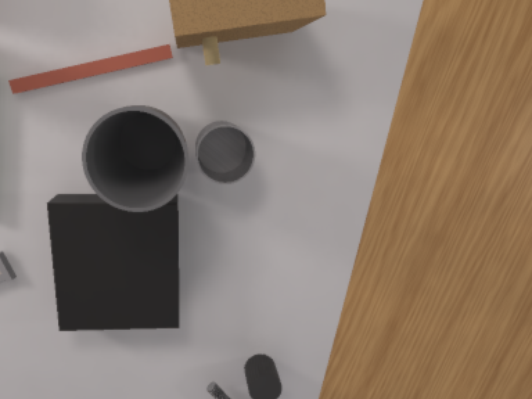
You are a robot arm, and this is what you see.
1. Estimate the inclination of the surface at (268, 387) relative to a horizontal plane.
Roughly 0°
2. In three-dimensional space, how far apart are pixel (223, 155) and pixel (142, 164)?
Roughly 0.061 m
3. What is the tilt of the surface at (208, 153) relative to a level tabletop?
Roughly 1°
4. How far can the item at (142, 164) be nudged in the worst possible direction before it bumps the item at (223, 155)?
Roughly 0.007 m
